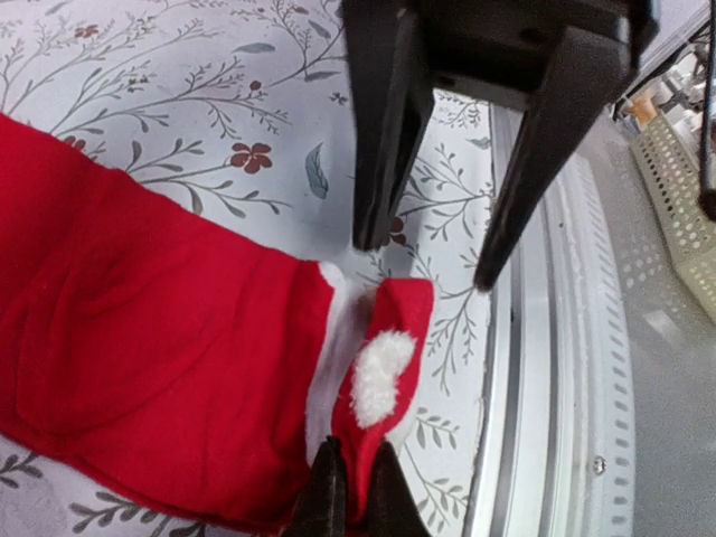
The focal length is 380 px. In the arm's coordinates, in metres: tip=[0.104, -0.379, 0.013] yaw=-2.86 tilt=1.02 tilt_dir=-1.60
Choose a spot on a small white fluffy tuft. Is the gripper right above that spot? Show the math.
Small white fluffy tuft: at (384, 358)
Spot straight below the gripper: (335, 456)
Gap right in the picture ≈ -0.006 m (measured parallel to the ground, though from here the point appears right of the landing spot)
Gap up in the picture ≈ 0.022 m
Picture right, in the arm's axes = (cos(yaw), sin(yaw)) = (cos(-2.86), sin(-2.86)) = (-0.961, -0.278)
Picture up, in the arm's axes = (-sin(yaw), cos(yaw)) = (0.278, -0.961)
Move = gap right × picture right + gap up × picture up = -0.006 × (-0.961, -0.278) + 0.022 × (0.278, -0.961) = (0.012, -0.019) m
Target = tip + move = (0.104, -0.379) + (0.012, -0.019) = (0.116, -0.398) m
Length of the move = √(0.012² + (-0.019)²) = 0.022 m
Lined up (within 0.02 m)? 0.022 ≥ 0.02, so no
